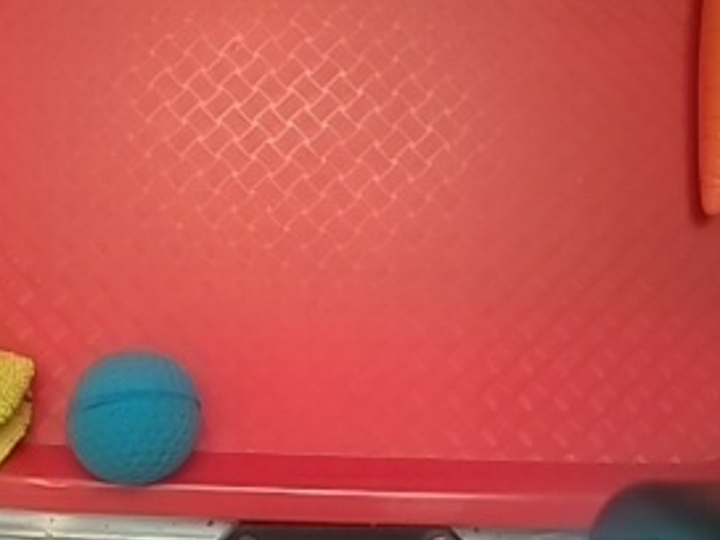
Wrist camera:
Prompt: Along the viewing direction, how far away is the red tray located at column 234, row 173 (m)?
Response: 0.289 m

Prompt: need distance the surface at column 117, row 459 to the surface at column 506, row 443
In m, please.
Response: 0.126 m

